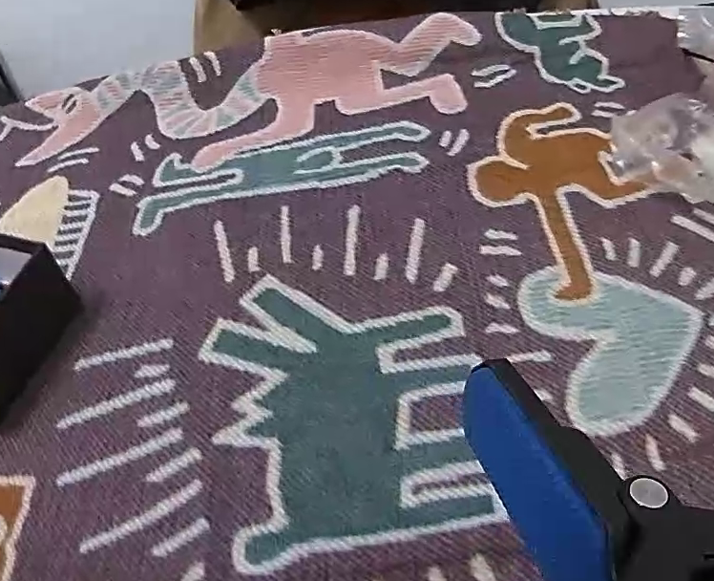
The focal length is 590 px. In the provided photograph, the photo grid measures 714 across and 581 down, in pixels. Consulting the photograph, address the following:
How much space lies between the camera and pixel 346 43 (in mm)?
505

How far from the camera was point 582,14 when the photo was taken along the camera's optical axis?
0.501m

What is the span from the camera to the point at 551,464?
3.41 inches

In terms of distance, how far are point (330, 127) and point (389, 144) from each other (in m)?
0.057

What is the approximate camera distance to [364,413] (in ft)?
0.997

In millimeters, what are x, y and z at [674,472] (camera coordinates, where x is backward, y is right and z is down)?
(-254, 162, 94)

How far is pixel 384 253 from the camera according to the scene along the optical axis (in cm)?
37.6

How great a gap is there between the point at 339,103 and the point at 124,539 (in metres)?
0.383

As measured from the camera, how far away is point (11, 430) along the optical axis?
1.008 ft

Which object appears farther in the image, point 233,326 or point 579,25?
point 579,25

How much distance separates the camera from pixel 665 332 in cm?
30.8

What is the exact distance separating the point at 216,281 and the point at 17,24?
5.805 feet

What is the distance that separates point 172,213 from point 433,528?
29.7 cm

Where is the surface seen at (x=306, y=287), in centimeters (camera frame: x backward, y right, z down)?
(-36.5, -3.1, -0.2)

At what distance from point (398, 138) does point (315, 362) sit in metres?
0.207

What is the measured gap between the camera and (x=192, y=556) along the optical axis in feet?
0.843

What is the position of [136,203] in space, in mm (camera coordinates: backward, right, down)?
(-438, -173, -68)

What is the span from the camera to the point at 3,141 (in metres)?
0.521

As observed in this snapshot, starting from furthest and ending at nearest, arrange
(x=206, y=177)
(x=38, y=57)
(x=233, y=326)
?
1. (x=38, y=57)
2. (x=206, y=177)
3. (x=233, y=326)

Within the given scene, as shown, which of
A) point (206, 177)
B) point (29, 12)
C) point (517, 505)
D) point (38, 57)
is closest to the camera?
point (517, 505)

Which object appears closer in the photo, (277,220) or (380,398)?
(380,398)

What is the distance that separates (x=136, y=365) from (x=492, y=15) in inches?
17.22

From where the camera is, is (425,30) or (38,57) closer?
(425,30)
